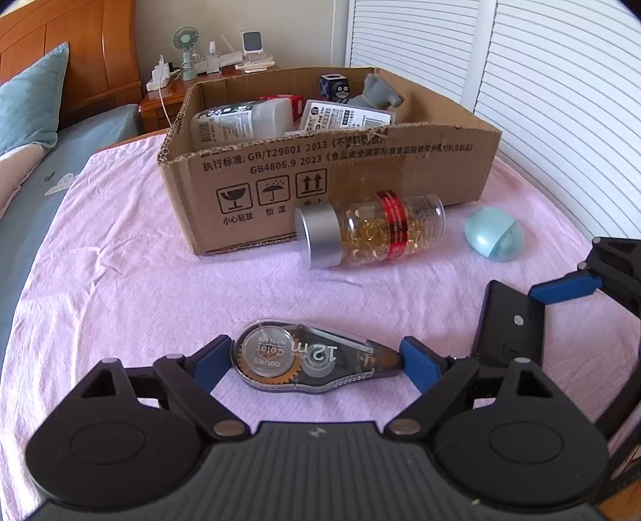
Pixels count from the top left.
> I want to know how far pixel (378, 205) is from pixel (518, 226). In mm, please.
About 134 mm apart.
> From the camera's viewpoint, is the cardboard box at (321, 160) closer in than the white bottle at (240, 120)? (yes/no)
yes
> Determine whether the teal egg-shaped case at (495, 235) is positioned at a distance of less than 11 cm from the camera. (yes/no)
no
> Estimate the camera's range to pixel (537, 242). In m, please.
Roughly 0.220 m from the viewpoint.
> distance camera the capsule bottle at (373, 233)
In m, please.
I'd say 0.168 m.
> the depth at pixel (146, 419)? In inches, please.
The camera is 2.2 in from pixel (146, 419).
